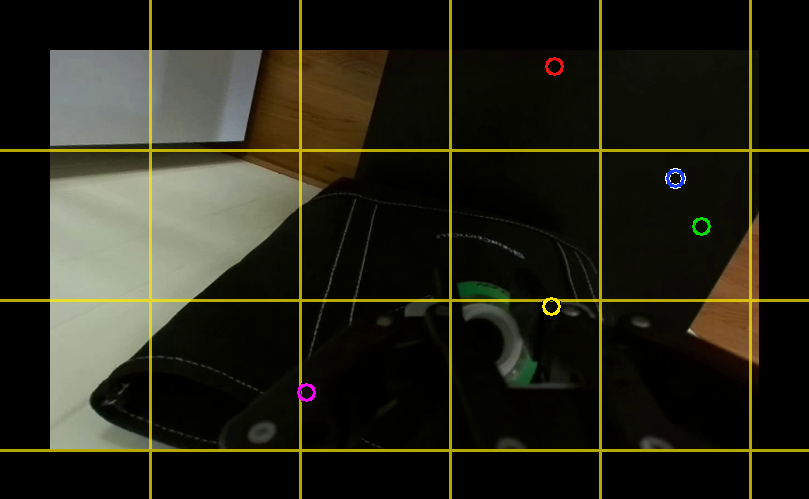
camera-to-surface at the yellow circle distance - 13.4 cm.
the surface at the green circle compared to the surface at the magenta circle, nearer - The surface at the magenta circle.
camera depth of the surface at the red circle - 53.9 cm.
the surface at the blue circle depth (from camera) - 55.3 cm.
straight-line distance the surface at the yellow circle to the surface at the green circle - 56.4 cm.
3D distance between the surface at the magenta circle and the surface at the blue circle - 61.7 cm.
